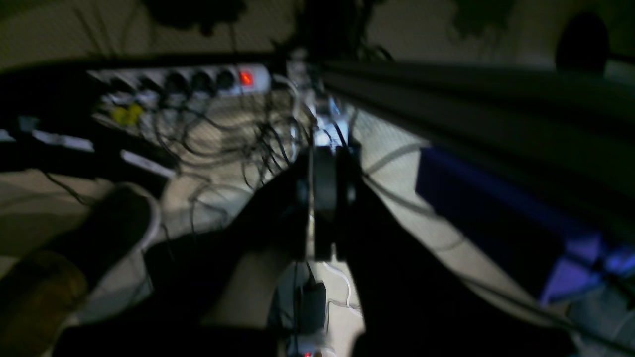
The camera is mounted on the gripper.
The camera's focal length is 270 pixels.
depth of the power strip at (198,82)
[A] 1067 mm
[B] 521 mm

B

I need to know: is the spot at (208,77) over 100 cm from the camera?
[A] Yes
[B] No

B

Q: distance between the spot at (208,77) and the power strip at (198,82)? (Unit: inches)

0.8 in.

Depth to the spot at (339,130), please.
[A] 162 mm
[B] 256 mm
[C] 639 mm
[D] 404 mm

C

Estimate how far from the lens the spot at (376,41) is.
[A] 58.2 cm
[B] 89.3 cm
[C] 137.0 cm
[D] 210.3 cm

A

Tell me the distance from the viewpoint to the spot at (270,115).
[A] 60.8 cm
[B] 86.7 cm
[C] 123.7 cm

A

